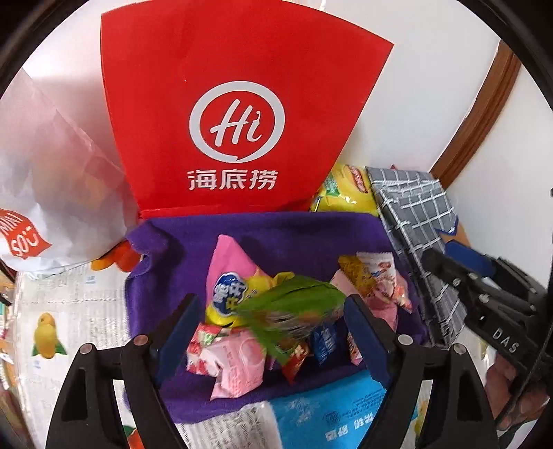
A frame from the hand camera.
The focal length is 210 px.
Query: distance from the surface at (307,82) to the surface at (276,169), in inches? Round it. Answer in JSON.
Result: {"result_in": 4}
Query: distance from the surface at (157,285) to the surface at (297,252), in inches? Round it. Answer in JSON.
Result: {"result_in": 7}
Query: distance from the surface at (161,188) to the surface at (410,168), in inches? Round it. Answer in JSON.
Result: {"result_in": 22}
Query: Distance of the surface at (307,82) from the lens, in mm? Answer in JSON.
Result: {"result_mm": 135}
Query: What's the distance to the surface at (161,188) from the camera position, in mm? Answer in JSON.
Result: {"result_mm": 199}
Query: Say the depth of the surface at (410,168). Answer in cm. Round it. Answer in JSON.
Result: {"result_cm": 44}
